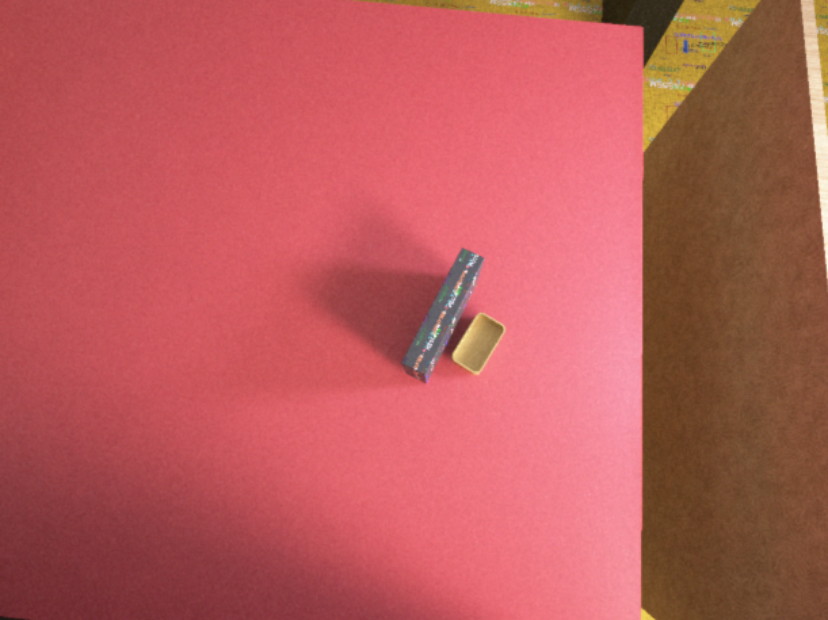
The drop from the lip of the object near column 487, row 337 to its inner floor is 2.7 centimetres.
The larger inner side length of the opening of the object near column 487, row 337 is 8.6 centimetres.
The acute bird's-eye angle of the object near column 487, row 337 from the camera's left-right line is 57 deg.
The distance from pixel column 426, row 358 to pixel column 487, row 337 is 16.9 centimetres.
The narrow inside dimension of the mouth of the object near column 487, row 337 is 4.7 centimetres.
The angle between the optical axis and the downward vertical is 15 deg.
